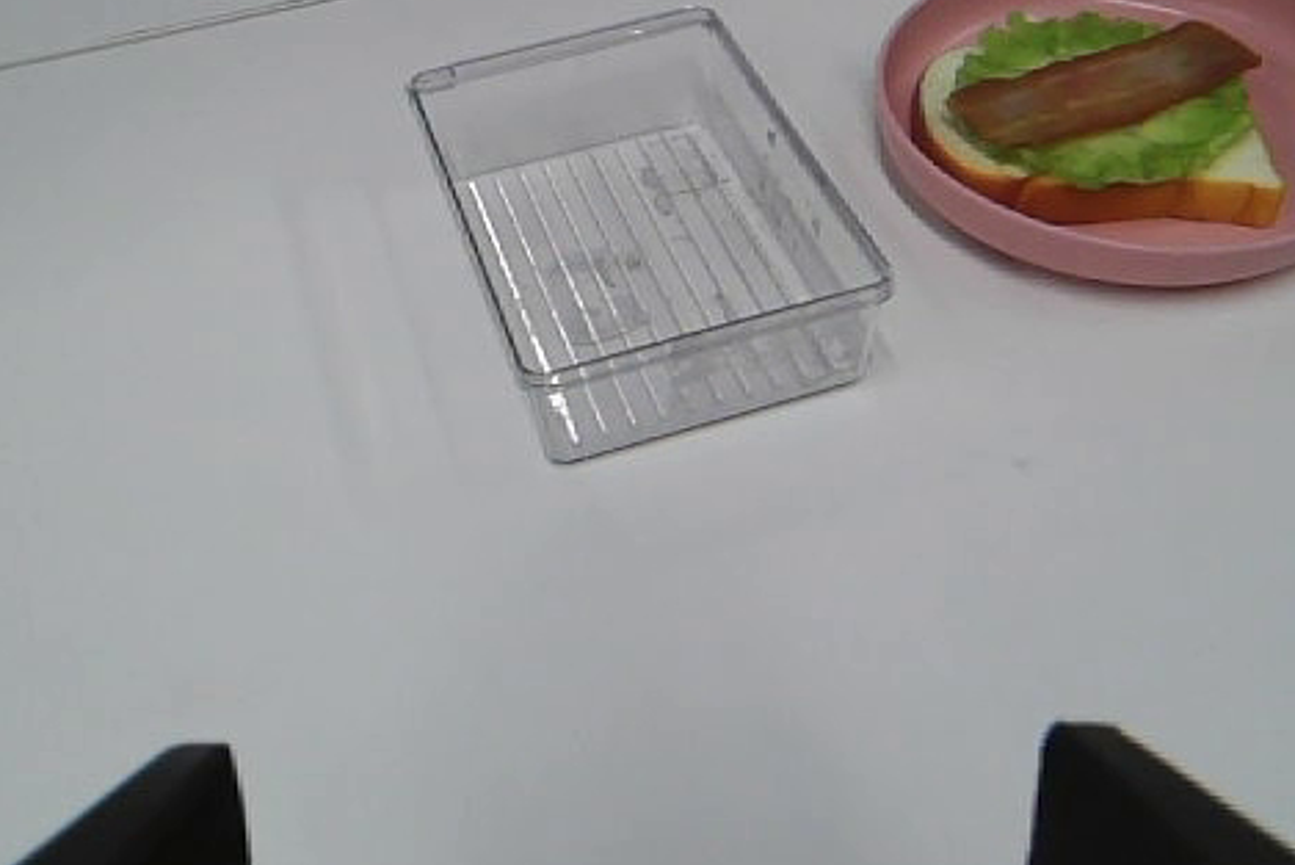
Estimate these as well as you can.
Question: What does the strip measure lengthwise, in millimeters? Tell me briefly.
Answer: The longest visible dimension of the strip is 124 millimeters.

